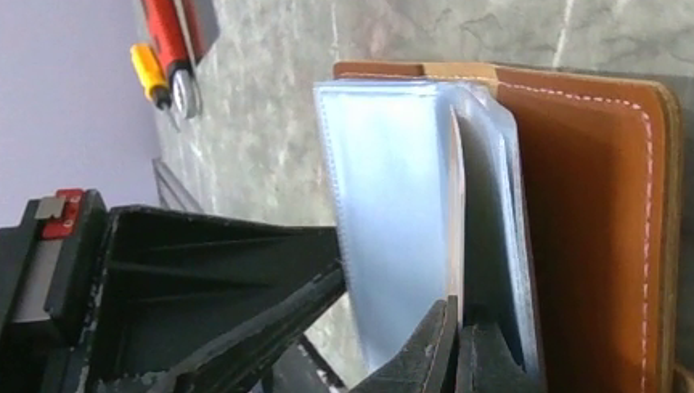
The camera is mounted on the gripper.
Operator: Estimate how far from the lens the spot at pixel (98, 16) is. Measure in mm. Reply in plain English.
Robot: The spot at pixel (98, 16) is at a depth of 717 mm.
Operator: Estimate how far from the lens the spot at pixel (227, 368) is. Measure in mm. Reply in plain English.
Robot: The spot at pixel (227, 368) is at a depth of 208 mm.
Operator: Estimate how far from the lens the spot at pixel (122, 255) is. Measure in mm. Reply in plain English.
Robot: The spot at pixel (122, 255) is at a depth of 228 mm.
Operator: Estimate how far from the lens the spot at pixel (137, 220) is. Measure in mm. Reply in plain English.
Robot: The spot at pixel (137, 220) is at a depth of 235 mm.
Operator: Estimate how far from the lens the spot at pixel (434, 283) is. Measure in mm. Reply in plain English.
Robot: The spot at pixel (434, 283) is at a depth of 181 mm.
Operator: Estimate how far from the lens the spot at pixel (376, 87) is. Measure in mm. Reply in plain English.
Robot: The spot at pixel (376, 87) is at a depth of 175 mm.
